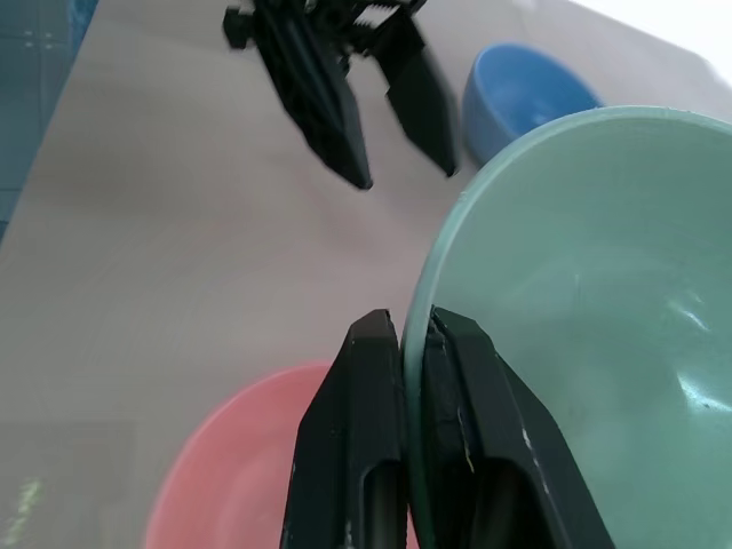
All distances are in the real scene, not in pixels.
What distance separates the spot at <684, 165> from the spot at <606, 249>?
1.0 in.

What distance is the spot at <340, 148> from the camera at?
5.9 in.

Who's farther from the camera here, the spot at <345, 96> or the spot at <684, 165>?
The spot at <345, 96>.

